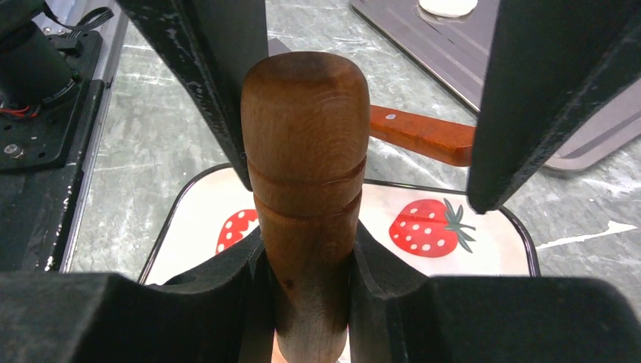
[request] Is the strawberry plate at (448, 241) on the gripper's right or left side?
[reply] right
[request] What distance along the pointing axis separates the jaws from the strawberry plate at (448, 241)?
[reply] about 4.2 cm
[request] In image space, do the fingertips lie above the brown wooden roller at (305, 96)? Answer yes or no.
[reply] no
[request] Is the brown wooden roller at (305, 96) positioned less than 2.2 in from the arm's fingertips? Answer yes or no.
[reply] no
